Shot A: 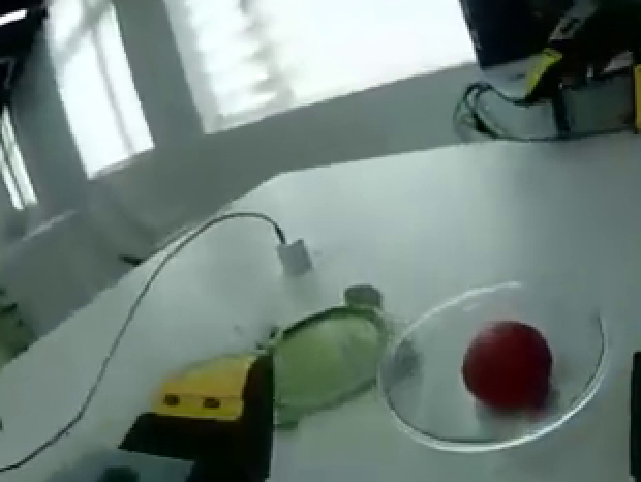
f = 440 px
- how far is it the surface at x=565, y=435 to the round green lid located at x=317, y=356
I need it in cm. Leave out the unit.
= 27.5
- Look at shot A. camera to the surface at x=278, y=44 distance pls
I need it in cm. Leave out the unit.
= 172.2
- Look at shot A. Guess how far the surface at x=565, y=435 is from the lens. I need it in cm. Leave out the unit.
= 25.5
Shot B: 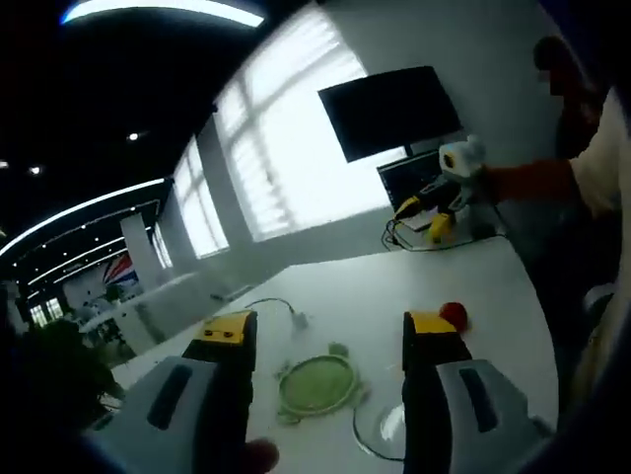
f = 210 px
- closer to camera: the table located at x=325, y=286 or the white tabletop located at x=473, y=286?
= white tabletop
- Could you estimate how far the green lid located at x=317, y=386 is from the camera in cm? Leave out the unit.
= 30.7
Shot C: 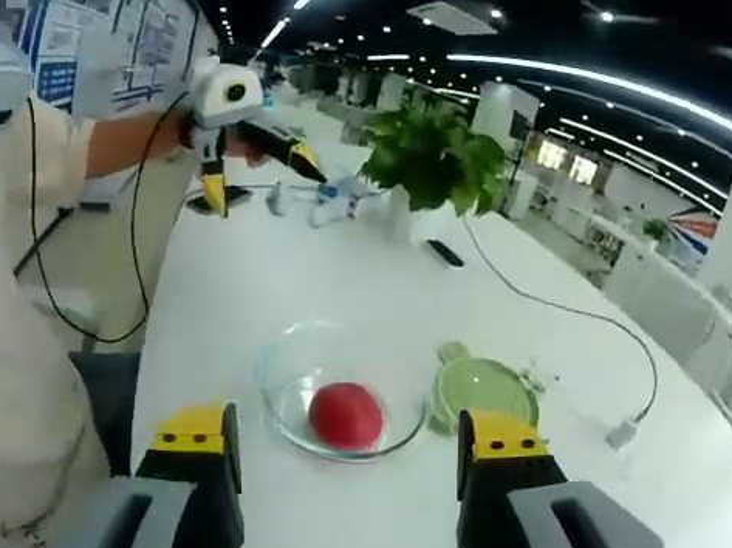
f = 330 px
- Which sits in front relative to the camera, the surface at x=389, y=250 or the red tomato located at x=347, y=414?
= red tomato located at x=347, y=414
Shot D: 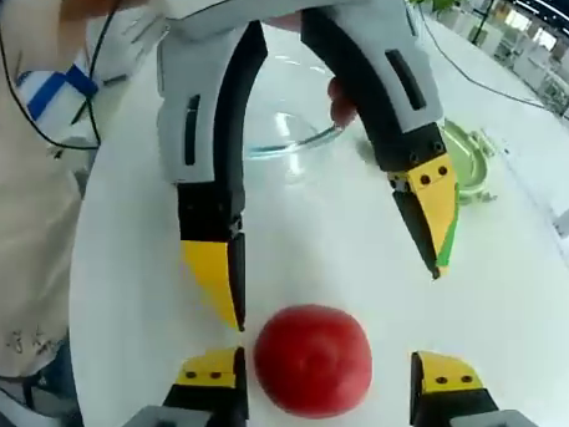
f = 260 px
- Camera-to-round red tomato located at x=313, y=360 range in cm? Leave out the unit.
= 11.8
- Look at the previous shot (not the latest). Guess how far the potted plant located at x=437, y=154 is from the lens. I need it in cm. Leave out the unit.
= 61.8
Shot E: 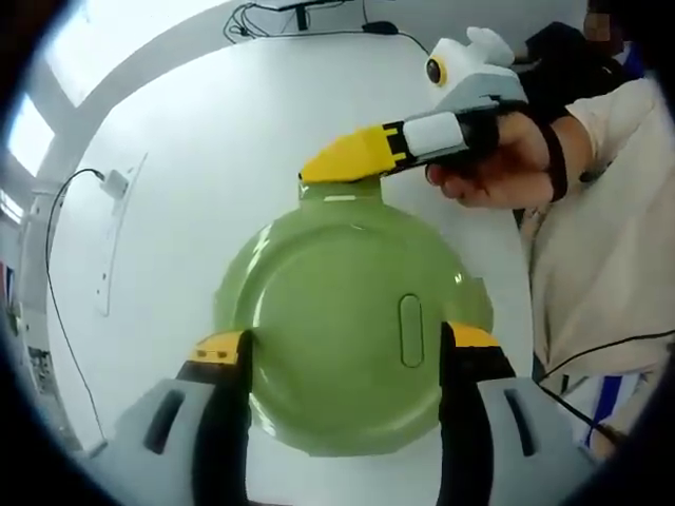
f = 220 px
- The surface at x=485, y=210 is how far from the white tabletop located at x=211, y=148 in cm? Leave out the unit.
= 36.5
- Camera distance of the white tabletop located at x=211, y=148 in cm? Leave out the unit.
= 25.4
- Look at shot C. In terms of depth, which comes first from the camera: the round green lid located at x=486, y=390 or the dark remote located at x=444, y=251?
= round green lid
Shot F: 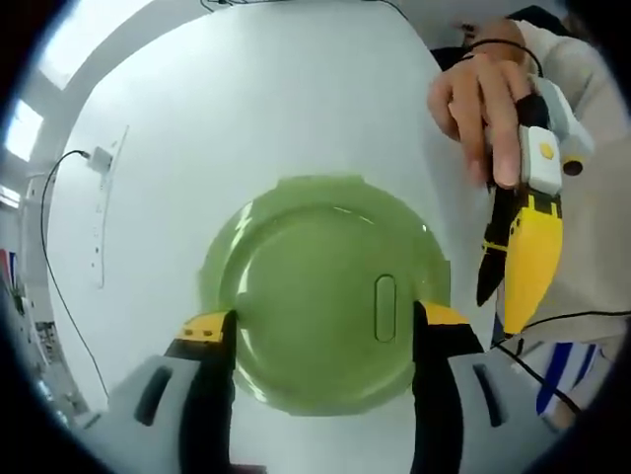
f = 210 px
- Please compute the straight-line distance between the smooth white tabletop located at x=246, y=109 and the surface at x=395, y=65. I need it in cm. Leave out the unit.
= 22.7
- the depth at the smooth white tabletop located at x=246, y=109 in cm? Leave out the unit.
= 21.9
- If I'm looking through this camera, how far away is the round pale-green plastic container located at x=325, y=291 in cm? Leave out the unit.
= 11.9
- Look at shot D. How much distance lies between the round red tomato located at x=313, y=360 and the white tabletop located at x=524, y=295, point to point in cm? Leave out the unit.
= 24.2
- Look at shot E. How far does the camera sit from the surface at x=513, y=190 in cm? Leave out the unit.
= 13.5
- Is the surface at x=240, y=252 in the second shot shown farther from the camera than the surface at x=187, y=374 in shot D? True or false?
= true
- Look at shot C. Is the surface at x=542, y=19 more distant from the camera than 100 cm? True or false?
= true
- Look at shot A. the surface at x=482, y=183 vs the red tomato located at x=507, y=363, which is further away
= surface at x=482, y=183
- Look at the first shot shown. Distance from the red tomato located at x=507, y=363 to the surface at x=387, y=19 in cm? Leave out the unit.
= 139.4
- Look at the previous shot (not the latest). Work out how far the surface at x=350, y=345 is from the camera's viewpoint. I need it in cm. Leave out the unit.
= 11.2
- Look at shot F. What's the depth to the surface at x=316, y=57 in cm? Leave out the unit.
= 23.4
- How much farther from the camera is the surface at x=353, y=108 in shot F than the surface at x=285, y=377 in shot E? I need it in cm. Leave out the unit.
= 11.3
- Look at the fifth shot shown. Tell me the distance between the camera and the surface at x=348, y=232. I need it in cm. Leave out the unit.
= 13.1
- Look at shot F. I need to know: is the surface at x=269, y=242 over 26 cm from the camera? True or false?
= false
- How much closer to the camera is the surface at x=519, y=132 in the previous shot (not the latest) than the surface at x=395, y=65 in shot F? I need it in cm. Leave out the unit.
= 12.7
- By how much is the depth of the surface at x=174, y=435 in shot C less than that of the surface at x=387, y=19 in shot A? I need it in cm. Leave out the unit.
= 130.1
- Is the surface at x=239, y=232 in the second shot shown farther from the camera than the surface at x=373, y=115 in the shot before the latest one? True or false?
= true
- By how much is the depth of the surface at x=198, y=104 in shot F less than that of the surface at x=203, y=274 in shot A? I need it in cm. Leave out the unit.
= 62.1
